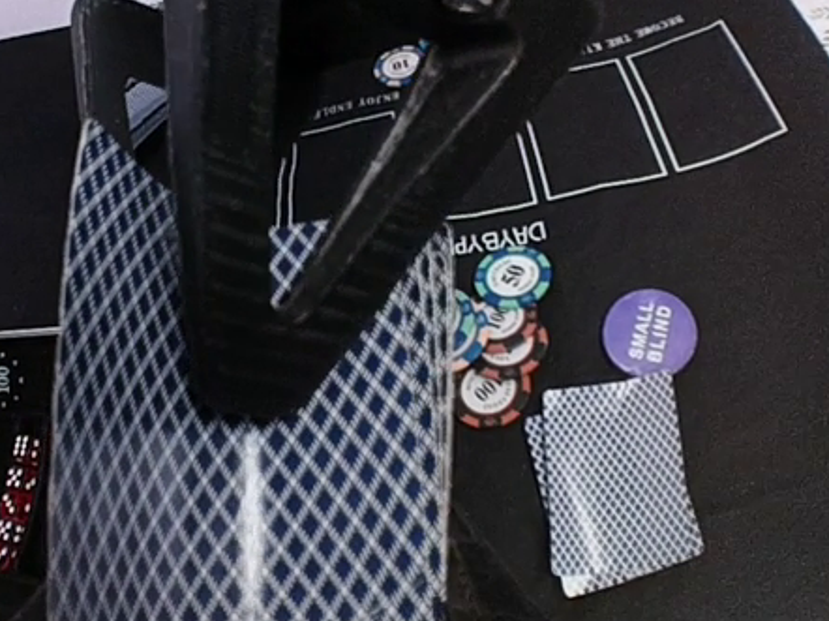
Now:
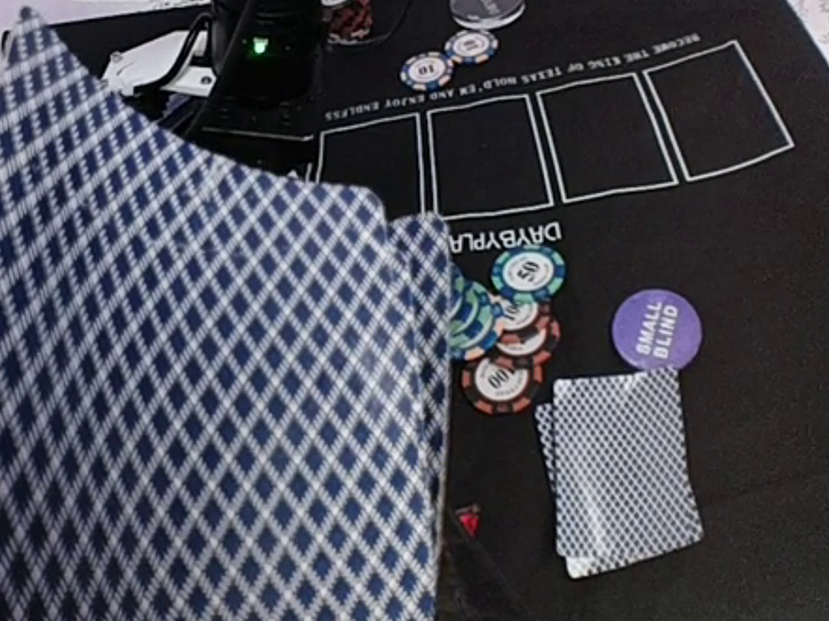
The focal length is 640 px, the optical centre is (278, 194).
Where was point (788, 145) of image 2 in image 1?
[781, 129]
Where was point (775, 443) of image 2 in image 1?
[777, 447]
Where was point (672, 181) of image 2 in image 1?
[660, 172]
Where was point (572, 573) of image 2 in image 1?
[569, 592]
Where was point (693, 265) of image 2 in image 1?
[685, 261]
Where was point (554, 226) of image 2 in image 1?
[538, 225]
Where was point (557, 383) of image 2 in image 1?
[547, 394]
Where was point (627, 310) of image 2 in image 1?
[618, 313]
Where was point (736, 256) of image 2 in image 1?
[730, 249]
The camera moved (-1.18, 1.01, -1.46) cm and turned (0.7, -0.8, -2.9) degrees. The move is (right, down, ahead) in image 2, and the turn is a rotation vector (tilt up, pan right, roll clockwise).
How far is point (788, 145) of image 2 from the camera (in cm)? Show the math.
In image 1: (781, 129)
Lens distortion: too large to triangulate
Estimated depth ≈ 28.8 cm
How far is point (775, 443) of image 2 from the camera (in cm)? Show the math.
In image 1: (777, 447)
Lens distortion: too large to triangulate
Estimated depth ≈ 21.1 cm
